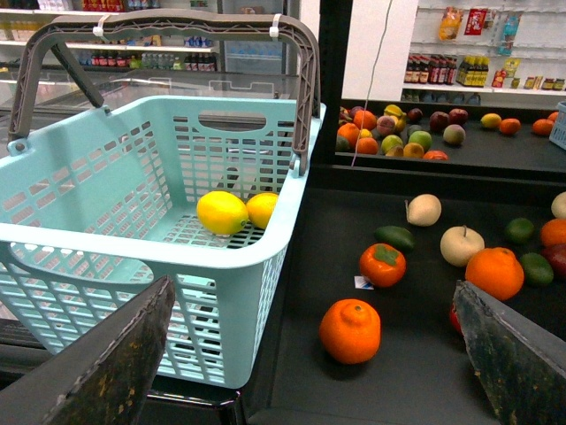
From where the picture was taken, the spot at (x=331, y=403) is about 483 mm away.
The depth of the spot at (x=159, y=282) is 93 mm.
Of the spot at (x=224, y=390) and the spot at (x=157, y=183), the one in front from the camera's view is the spot at (x=224, y=390).
